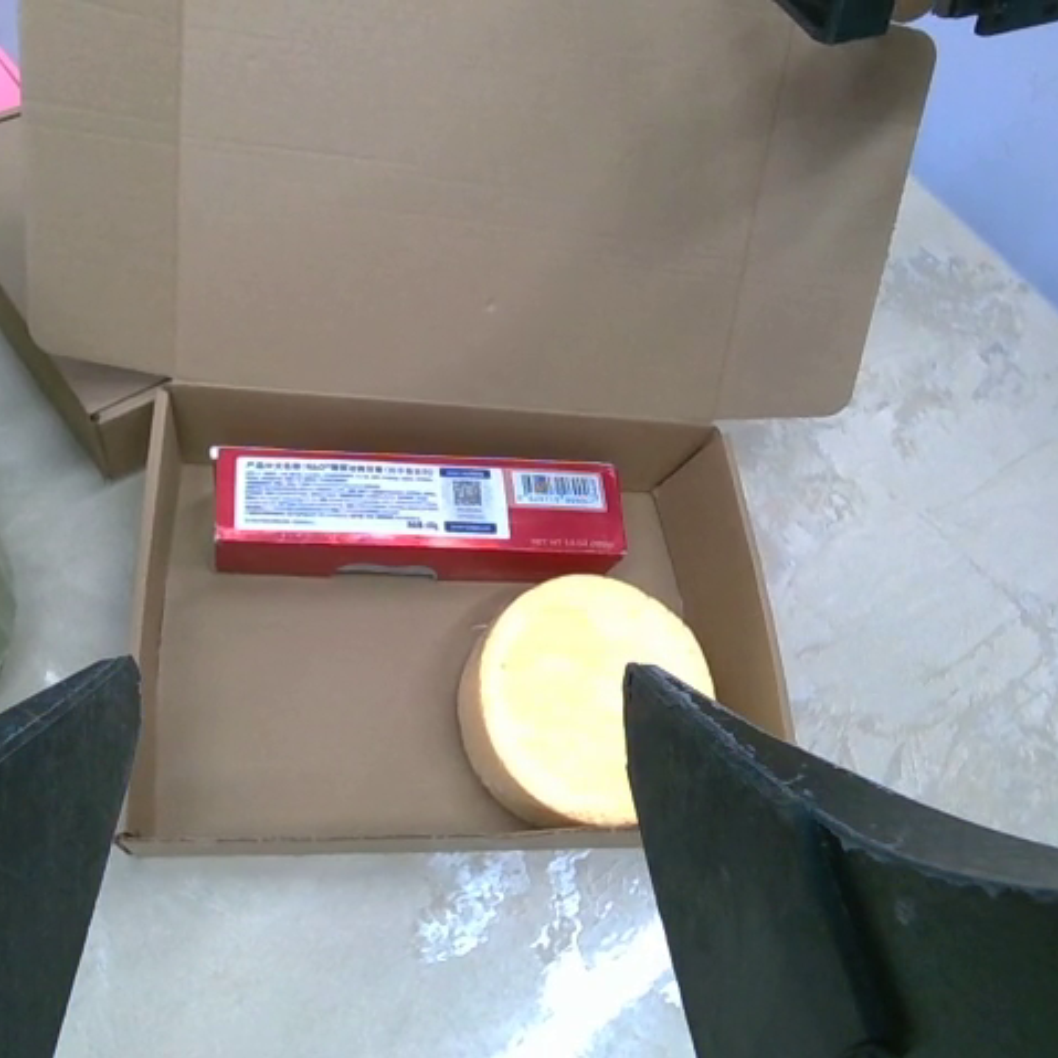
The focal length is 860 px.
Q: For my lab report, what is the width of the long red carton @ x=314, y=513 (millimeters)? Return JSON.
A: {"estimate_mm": 53}
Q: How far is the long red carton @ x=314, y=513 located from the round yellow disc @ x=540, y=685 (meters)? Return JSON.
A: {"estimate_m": 0.119}
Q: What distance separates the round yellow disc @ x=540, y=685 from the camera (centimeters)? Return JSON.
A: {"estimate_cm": 35.6}
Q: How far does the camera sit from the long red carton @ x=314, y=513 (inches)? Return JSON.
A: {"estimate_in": 14.5}
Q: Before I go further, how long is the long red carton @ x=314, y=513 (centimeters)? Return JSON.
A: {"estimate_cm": 18.2}
